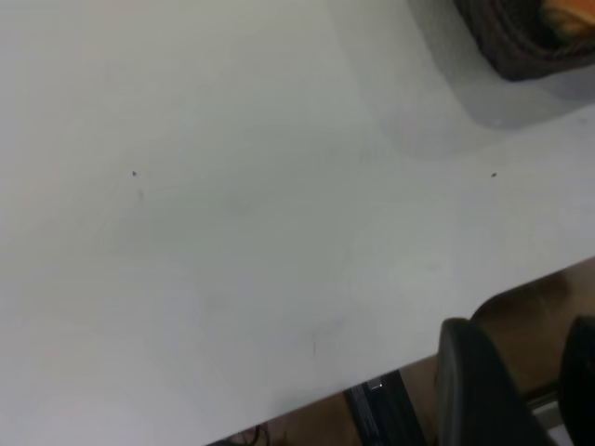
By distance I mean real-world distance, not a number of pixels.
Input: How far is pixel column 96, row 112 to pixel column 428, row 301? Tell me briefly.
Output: Around 33.2 centimeters, point to point.
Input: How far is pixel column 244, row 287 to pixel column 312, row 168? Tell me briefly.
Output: Around 11.6 centimeters, point to point.
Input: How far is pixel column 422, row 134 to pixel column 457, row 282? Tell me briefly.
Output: Around 12.8 centimeters, point to point.
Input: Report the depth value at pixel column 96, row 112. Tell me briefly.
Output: It's 51.2 centimeters away.
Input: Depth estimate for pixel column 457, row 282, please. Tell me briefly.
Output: Somewhere near 45.0 centimeters.
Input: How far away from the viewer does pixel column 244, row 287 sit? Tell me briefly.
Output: Close to 46.5 centimeters.
